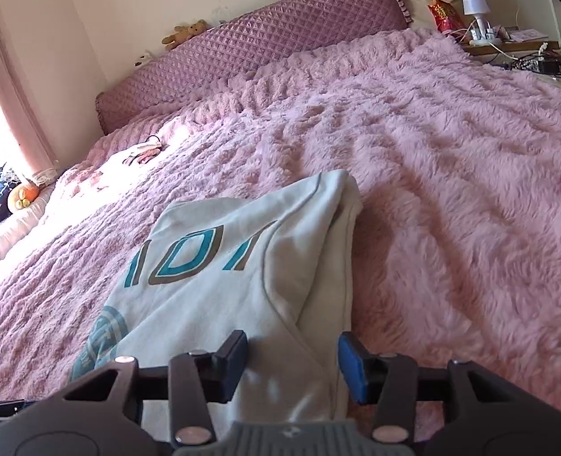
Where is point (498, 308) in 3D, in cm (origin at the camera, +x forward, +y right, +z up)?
(16.5, 12.8, -4.5)

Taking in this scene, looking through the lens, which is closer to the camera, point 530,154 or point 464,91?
point 530,154

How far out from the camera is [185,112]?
1.639 metres

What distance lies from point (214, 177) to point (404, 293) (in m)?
0.507

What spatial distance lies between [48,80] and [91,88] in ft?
1.320

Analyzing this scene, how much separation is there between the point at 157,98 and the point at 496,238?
202.8 centimetres

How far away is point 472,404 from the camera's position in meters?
0.057

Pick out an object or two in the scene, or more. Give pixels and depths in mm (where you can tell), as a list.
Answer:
- sweatshirt (230, 280)
- quilted purple headboard (252, 42): 1643 mm

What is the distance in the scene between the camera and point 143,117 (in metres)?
1.824

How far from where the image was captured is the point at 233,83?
1595mm

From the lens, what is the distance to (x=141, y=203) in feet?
2.338

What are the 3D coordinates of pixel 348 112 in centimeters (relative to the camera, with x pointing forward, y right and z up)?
(72.0, 14.9, 26.2)

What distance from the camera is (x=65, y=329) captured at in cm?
36.4

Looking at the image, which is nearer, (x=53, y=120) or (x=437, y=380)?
(x=437, y=380)

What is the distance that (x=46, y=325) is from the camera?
40.3 cm

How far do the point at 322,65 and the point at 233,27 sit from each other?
708 mm

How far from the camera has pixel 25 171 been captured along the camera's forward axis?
4.425 feet

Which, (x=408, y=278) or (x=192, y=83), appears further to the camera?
(x=192, y=83)
